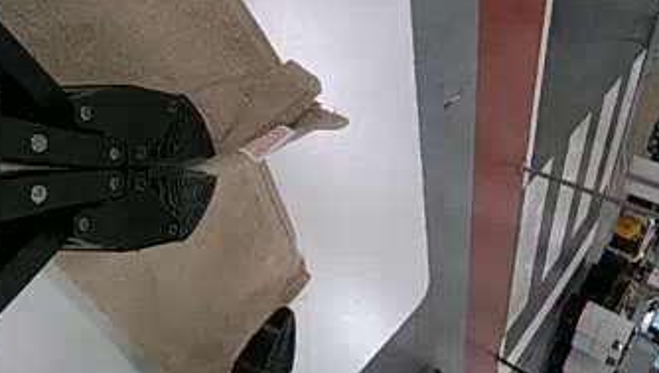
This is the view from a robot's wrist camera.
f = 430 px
> farther from camera: the point at 385,137 than the point at 553,243?
A) Yes
B) No
B
> camera-to-point at 608,287 minus camera-to-point at 608,127?
A) 4.89 m
B) 2.52 m
B
> Looking at this photo, what's the depth of the point at 541,194?
A) 0.39 m
B) 0.85 m
C) 3.94 m
D) 1.83 m
C
> Which sits in front relative to the camera, the point at 648,87 or the point at 482,46?
A) the point at 482,46
B) the point at 648,87
A
